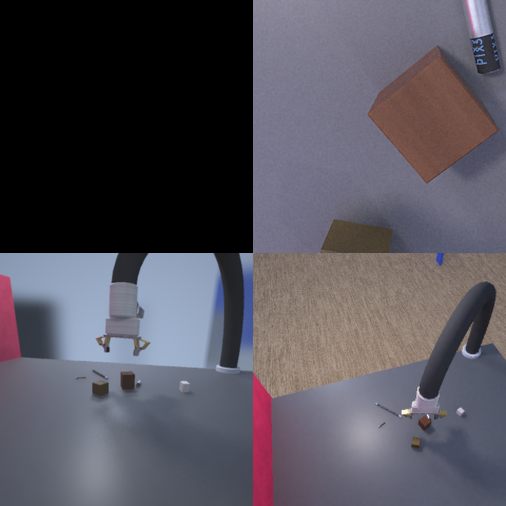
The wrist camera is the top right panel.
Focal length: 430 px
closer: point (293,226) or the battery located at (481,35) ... The battery located at (481,35)
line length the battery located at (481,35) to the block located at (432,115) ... 49 mm
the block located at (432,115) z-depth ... 159 mm
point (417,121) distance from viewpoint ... 161 mm
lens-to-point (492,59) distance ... 185 mm
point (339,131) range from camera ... 212 mm
